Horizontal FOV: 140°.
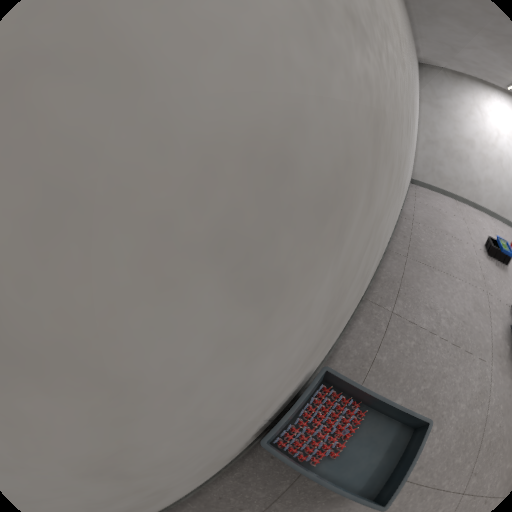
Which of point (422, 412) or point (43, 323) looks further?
point (422, 412)

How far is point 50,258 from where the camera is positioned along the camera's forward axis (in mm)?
61

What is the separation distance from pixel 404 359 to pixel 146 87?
154.1cm

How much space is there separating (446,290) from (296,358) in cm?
184.1

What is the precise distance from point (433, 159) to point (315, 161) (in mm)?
4975

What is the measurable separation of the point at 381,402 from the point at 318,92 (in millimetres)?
988

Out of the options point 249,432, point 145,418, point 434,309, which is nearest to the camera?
point 145,418

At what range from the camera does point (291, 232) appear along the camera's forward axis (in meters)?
0.210

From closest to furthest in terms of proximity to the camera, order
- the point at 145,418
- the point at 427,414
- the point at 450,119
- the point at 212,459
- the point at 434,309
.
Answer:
the point at 145,418
the point at 212,459
the point at 427,414
the point at 434,309
the point at 450,119

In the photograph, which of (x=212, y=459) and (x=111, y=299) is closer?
(x=111, y=299)

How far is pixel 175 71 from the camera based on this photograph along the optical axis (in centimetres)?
6.9

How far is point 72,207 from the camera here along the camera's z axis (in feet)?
0.209

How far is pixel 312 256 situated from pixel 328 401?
0.793m

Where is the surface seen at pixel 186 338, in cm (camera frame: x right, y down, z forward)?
(-5.4, 6.4, 14.9)

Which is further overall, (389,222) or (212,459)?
(389,222)

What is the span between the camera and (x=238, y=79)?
0.316 ft

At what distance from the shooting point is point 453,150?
2498 mm

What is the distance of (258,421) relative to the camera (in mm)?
516

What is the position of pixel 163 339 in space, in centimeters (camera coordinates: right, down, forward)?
(-6.6, 5.9, 13.1)

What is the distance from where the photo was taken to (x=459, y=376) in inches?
29.23

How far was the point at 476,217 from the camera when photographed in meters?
2.334

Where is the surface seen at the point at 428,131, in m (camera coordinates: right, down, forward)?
(3.538, -2.553, 2.708)

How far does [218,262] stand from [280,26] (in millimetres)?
196
